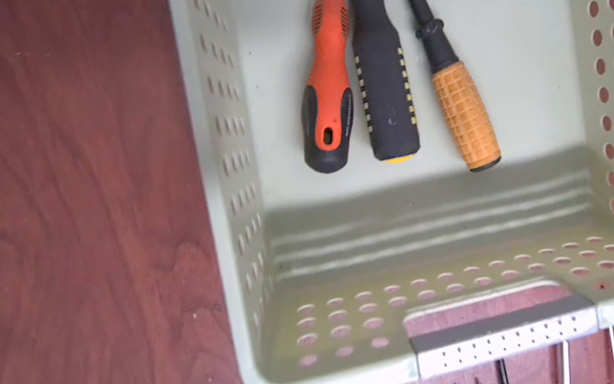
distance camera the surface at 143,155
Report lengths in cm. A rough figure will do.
26 centimetres
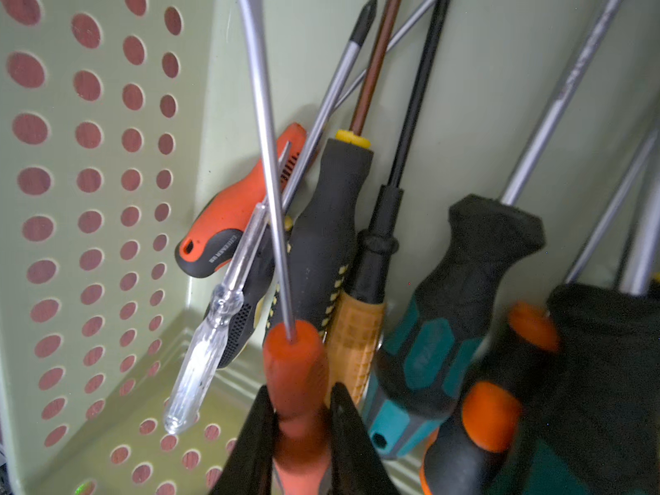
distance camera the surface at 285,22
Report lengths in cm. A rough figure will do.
11 centimetres
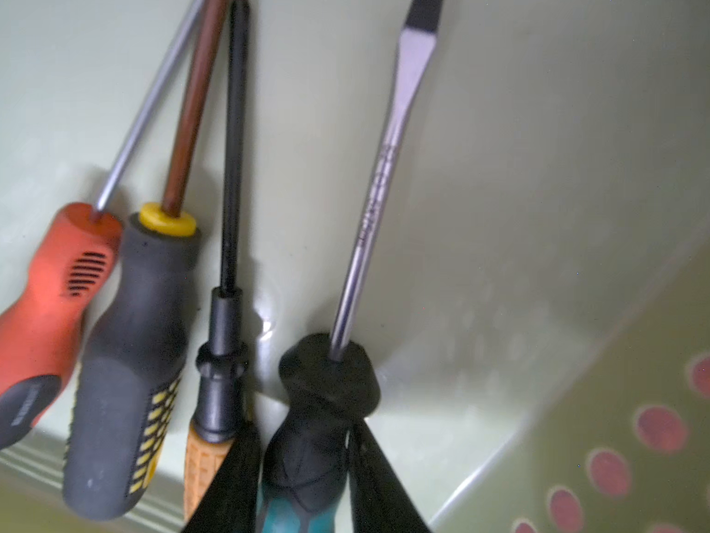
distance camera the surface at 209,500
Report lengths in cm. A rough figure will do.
6 centimetres
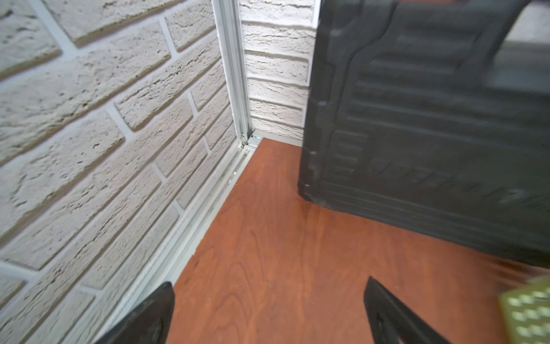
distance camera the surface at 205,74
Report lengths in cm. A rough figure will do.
34 centimetres
